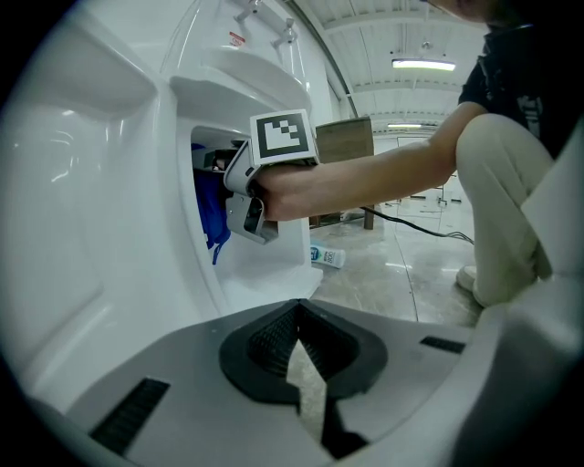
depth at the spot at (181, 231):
118 mm
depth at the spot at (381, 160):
125 mm
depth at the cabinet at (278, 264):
389 mm
